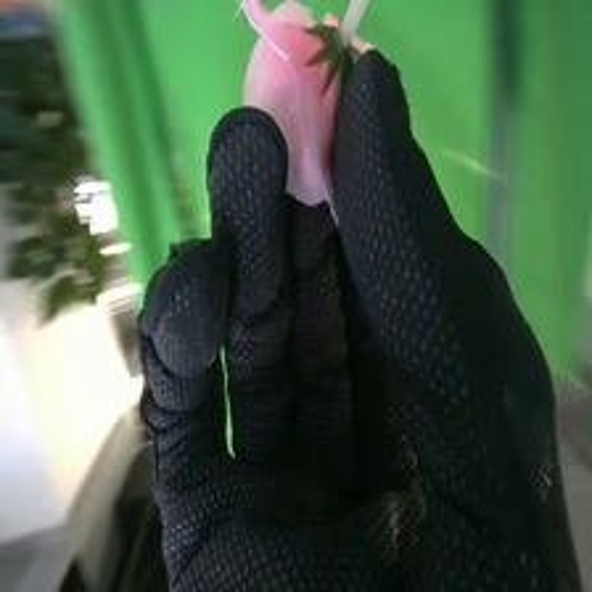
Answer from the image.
The depth of the spot at pixel (101, 77) is 1.06 meters.
The camera sees the spot at pixel (54, 392) at a depth of 2.53 meters.
A string stretched from the spot at pixel (101, 77) to the spot at pixel (54, 392) would measure 2.21 meters.
Between the spot at pixel (524, 30) and the spot at pixel (46, 59), the one that comes first in depth is the spot at pixel (524, 30).
